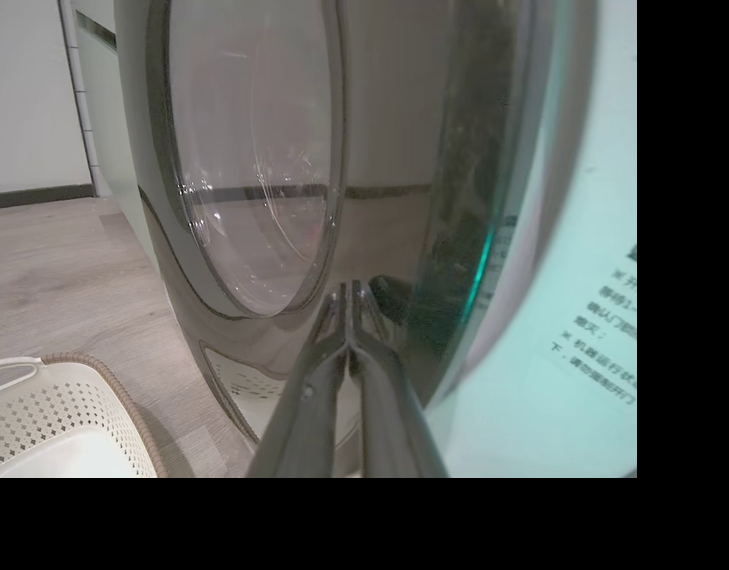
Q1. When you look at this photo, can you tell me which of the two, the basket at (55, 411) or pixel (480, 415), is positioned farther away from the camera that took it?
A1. the basket at (55, 411)

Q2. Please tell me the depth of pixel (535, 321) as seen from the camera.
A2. about 11.2 cm

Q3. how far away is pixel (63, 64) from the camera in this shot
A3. about 88.3 cm

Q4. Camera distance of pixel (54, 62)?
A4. about 86.9 cm

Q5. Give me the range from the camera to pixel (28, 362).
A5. about 42.4 cm

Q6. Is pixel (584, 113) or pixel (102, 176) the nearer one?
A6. pixel (584, 113)

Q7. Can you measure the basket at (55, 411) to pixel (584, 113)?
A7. about 65.3 cm

